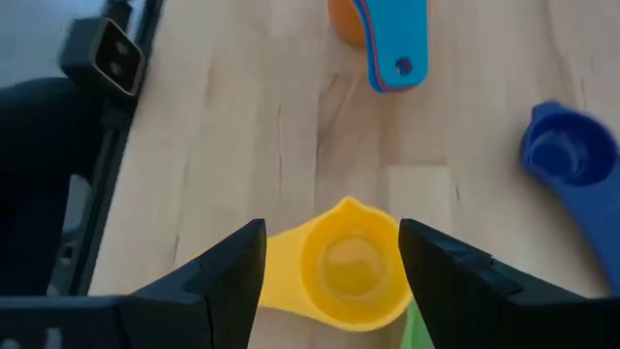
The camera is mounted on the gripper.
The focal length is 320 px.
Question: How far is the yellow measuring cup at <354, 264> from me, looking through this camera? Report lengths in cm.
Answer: Roughly 20.0 cm.

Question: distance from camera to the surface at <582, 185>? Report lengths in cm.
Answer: Roughly 19.0 cm.

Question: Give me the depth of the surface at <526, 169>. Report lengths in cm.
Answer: Roughly 19.8 cm.

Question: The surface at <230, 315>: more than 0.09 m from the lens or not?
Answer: No.

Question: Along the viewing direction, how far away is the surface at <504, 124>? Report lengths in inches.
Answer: Roughly 9.0 in.

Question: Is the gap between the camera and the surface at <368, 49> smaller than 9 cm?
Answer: No.

